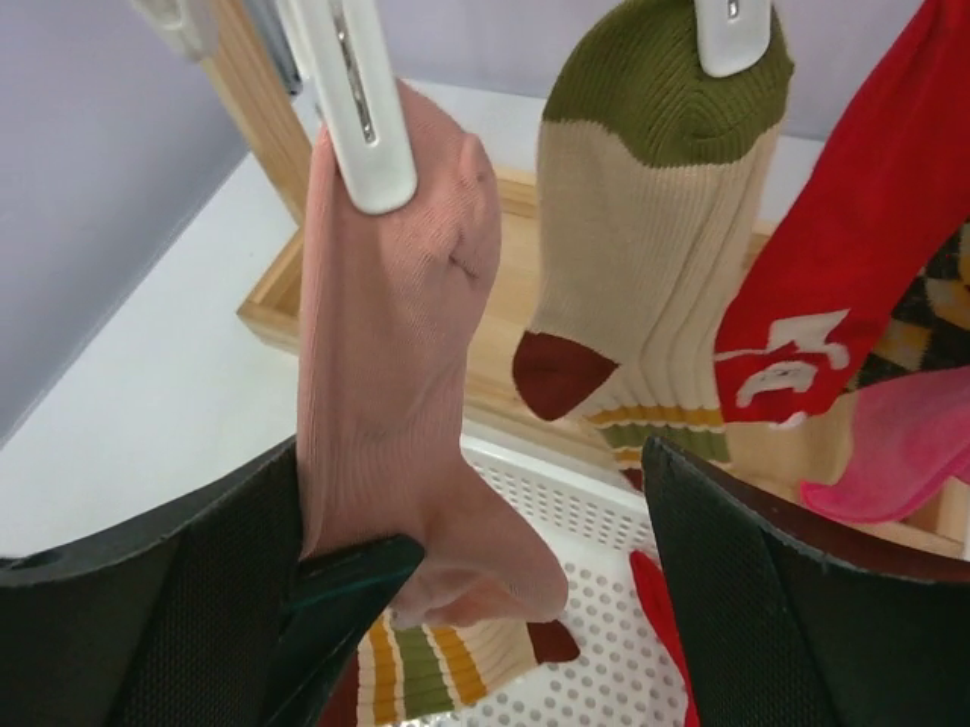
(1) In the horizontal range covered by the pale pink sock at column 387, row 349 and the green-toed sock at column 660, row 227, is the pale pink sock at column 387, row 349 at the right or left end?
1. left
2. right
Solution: 1
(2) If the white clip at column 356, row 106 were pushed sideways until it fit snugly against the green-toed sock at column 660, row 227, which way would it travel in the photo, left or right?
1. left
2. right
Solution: 2
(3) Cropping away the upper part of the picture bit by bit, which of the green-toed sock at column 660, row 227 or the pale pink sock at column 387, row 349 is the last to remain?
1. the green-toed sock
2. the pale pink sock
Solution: 2
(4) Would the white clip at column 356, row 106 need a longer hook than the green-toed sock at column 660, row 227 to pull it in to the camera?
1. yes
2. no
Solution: 2
